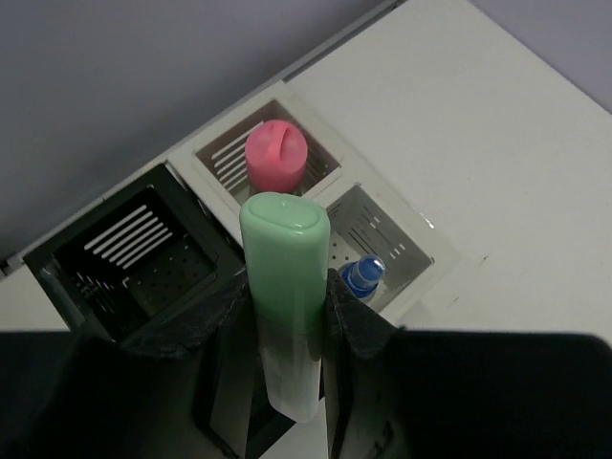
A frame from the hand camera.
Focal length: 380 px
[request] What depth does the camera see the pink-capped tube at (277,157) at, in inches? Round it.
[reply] 9in
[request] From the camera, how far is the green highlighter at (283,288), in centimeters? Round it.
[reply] 11cm
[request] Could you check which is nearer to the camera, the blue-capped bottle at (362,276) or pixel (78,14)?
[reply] the blue-capped bottle at (362,276)
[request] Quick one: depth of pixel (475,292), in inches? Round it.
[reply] 15in
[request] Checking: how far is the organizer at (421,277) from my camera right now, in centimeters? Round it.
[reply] 25cm
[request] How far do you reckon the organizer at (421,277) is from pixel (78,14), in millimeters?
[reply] 312mm
